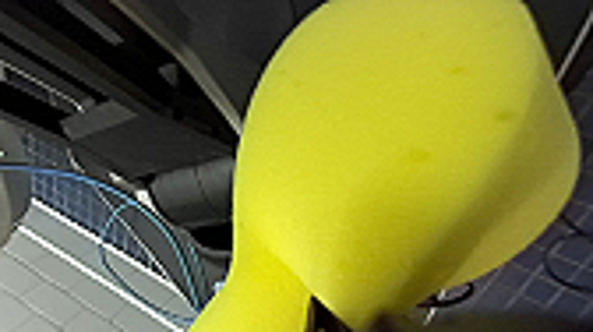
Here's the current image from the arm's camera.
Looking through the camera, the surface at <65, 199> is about 103.2 centimetres away.
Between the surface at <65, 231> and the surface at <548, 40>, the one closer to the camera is the surface at <548, 40>.
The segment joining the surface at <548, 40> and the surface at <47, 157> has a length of 124.1 centimetres.
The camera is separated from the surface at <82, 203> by 100.3 centimetres.
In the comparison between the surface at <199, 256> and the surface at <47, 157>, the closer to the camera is the surface at <199, 256>.
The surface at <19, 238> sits 96.0 centimetres from the camera.
